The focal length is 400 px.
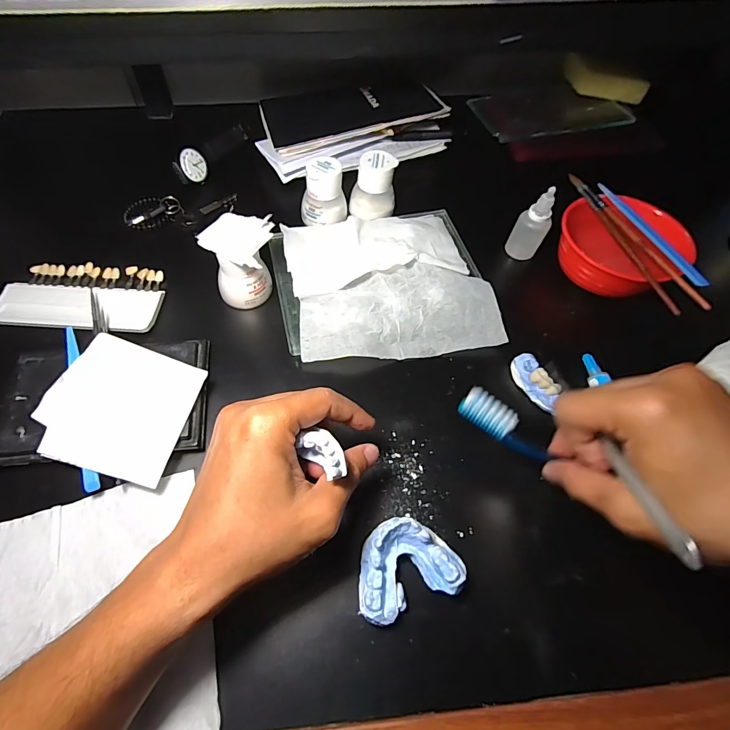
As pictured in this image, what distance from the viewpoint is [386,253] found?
38.9 cm

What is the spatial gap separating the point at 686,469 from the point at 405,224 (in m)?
0.30

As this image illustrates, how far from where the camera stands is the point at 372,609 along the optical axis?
245 millimetres

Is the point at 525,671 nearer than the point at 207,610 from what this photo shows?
No

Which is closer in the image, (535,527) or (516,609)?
(516,609)

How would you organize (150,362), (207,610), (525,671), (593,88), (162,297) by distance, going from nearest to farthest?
(207,610)
(525,671)
(150,362)
(162,297)
(593,88)

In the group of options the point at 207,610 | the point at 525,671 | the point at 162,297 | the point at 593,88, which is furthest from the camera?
the point at 593,88

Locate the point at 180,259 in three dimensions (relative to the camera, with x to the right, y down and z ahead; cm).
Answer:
(-19.3, -11.0, 38.7)

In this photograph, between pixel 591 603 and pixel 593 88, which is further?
pixel 593 88

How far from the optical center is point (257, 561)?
195 mm

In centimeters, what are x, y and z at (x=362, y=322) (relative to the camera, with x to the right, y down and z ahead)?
(-0.5, -3.9, 35.8)

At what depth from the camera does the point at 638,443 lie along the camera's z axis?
21.6 cm

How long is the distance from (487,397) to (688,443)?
4.41 inches

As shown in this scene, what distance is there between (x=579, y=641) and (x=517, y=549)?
5.8 cm

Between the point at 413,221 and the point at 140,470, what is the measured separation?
13.33 inches

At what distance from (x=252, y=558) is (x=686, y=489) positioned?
20.9 cm

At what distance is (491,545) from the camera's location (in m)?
0.29

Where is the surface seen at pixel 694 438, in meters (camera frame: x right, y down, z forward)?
(0.150, 0.033, 0.201)

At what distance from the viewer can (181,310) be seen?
368 mm

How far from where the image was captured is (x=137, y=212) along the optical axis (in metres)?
0.40

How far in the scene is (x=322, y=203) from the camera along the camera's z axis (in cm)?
40.4

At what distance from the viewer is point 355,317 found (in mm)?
360

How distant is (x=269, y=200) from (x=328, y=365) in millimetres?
269
